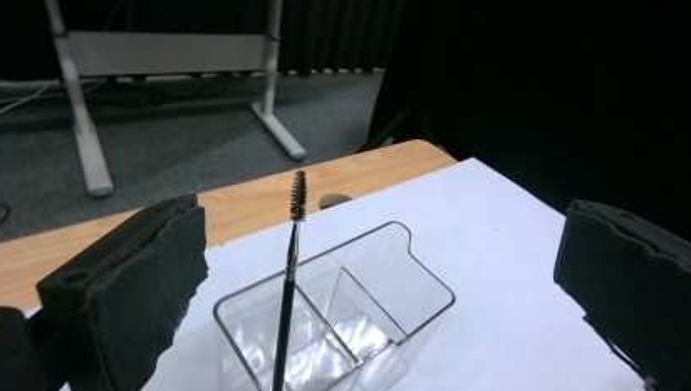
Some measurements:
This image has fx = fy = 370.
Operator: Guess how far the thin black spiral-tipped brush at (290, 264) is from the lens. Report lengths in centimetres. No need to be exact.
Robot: Around 19 centimetres.
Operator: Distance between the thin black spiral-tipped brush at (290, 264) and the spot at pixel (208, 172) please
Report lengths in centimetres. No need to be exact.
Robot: Best guess: 132 centimetres.
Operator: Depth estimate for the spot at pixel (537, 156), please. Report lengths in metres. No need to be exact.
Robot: It's about 1.14 metres away.
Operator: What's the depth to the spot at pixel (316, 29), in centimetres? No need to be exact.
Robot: Approximately 213 centimetres.
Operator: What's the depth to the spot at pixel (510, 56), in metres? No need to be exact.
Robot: 1.14 metres.
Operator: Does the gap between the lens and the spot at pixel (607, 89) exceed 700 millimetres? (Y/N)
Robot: Y
